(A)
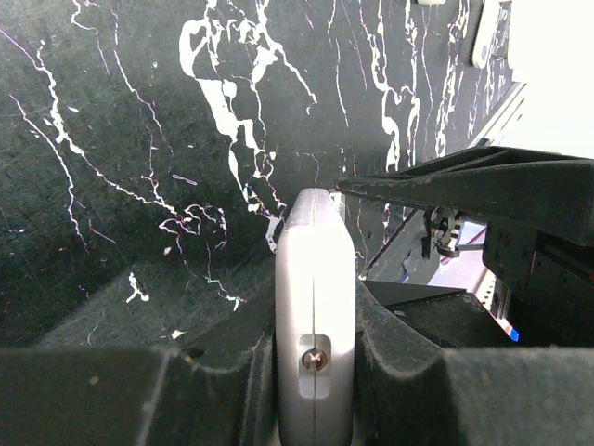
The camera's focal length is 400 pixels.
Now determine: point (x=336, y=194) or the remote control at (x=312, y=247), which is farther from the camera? point (x=336, y=194)
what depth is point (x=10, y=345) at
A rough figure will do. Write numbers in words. thirteen centimetres
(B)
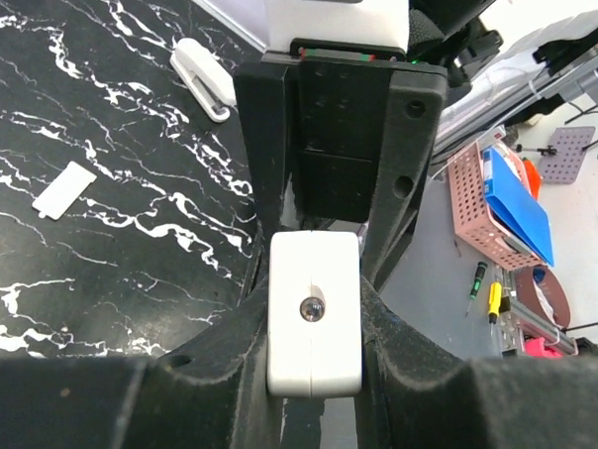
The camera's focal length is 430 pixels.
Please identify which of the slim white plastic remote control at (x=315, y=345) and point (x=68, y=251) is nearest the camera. the slim white plastic remote control at (x=315, y=345)
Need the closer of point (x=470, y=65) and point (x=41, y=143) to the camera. point (x=470, y=65)
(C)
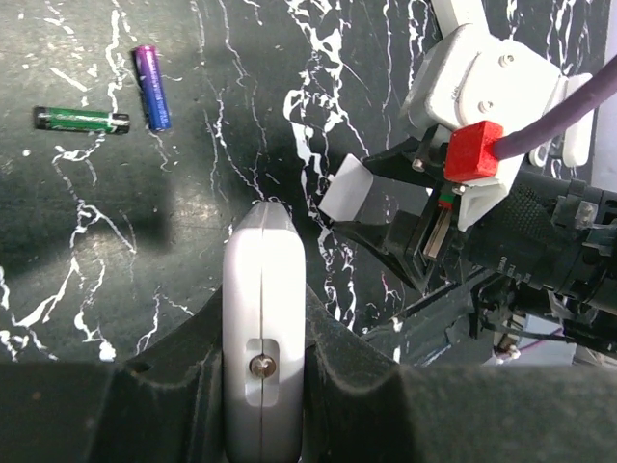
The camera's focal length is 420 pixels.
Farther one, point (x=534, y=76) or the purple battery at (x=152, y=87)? the purple battery at (x=152, y=87)
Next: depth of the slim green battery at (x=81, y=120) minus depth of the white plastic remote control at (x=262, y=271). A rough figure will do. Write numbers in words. eleven centimetres
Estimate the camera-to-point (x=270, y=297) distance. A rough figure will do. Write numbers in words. eight centimetres
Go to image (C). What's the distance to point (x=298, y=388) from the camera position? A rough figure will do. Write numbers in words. nine centimetres
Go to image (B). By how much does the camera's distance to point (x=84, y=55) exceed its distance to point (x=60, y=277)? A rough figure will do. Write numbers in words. eleven centimetres
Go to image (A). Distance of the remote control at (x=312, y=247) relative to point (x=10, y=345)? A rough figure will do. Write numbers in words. eleven centimetres
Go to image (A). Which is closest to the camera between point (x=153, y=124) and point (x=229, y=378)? point (x=229, y=378)
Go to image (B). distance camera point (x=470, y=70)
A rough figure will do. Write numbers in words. thirty centimetres
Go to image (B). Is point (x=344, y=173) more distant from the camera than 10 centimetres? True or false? true
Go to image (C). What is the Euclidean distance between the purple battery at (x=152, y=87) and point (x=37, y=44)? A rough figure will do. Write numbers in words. five centimetres
